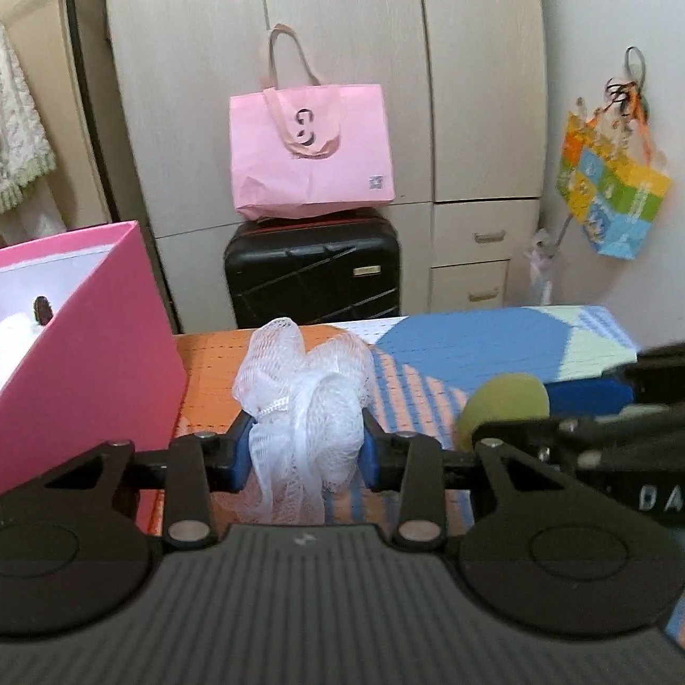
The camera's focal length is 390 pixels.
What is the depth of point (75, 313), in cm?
12.6
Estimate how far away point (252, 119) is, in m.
0.702
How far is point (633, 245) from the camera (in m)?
0.528
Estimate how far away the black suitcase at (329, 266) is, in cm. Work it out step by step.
True size ~ 33.9 cm
Endpoints: (225, 276), (399, 260)
Size in pixels = sqrt((399 - 225)**2 + (276 - 260)**2) = 175 px
Distance = focal length * true size / size in pixels = 390 * 33.9 / 175 = 75.5 cm
